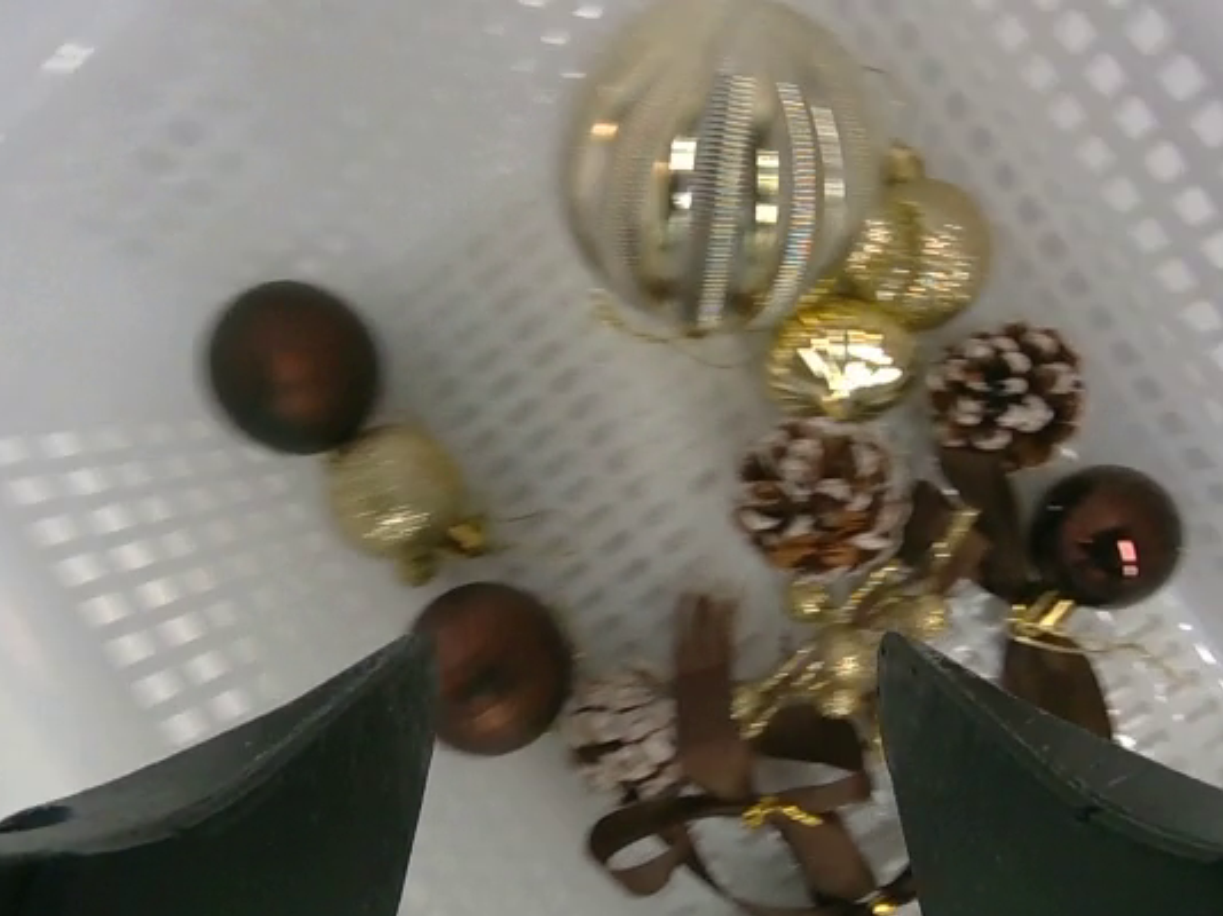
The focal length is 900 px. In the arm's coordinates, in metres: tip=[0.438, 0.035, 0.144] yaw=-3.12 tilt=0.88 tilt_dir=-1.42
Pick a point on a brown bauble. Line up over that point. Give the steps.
Brown bauble: pixel (505, 658)
Where the gripper would land: (715, 610)
Offset right in the picture ≈ -0.051 m
Offset up in the picture ≈ -0.010 m
Picture right, in the arm's axes = (cos(yaw), sin(yaw)) = (cos(-3.12), sin(-3.12)) = (-1.000, -0.022)
Picture up, in the arm's axes = (-sin(yaw), cos(yaw)) = (0.022, -1.000)
Move = offset right × picture right + offset up × picture up = -0.051 × (-1.000, -0.022) + (-0.010) × (0.022, -1.000) = (0.051, 0.011) m
New position = tip + move = (0.438, 0.035) + (0.051, 0.011) = (0.489, 0.046) m
Distance to move = √(0.051² + 0.011²) = 0.052 m
Lined up to begin with (within 0.02 m)? 0.052 ≥ 0.02, so no
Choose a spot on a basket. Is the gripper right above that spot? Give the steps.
Basket: pixel (143, 582)
Where the gripper would land: (715, 610)
Offset right in the picture ≈ -0.125 m
Offset up in the picture ≈ 0.011 m
Picture right, in the arm's axes = (cos(yaw), sin(yaw)) = (cos(-3.12), sin(-3.12)) = (-1.000, -0.022)
Picture up, in the arm's axes = (-sin(yaw), cos(yaw)) = (0.022, -1.000)
Move = offset right × picture right + offset up × picture up = -0.125 × (-1.000, -0.022) + 0.011 × (0.022, -1.000) = (0.125, -0.008) m
New position = tip + move = (0.438, 0.035) + (0.125, -0.008) = (0.563, 0.027) m
Distance to move = √(0.125² + (-0.008)²) = 0.125 m
Lined up (within 0.02 m)? 0.125 ≥ 0.02, so no
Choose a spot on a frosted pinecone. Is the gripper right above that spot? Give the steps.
Frosted pinecone: pixel (1004, 388)
Where the gripper would land: (715, 610)
Offset right in the picture ≈ 0.072 m
Offset up in the picture ≈ 0.055 m
Picture right, in the arm's axes = (cos(yaw), sin(yaw)) = (cos(-3.12), sin(-3.12)) = (-1.000, -0.022)
Picture up, in the arm's axes = (-sin(yaw), cos(yaw)) = (0.022, -1.000)
Move = offset right × picture right + offset up × picture up = 0.072 × (-1.000, -0.022) + 0.055 × (0.022, -1.000) = (-0.071, -0.057) m
New position = tip + move = (0.438, 0.035) + (-0.071, -0.057) = (0.367, -0.022) m
Distance to move = √((-0.071)² + (-0.057)²) = 0.091 m
Lined up (within 0.02 m)? 0.091 ≥ 0.02, so no
